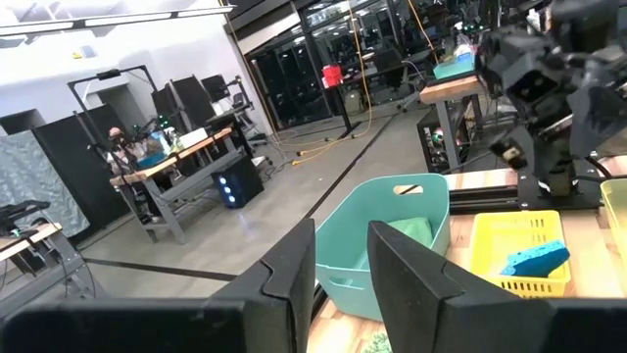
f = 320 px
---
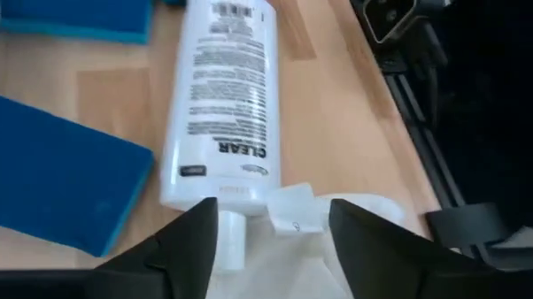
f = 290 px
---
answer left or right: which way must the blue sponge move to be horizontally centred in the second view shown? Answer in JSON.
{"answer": "right"}
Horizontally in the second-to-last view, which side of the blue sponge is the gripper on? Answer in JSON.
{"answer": "left"}
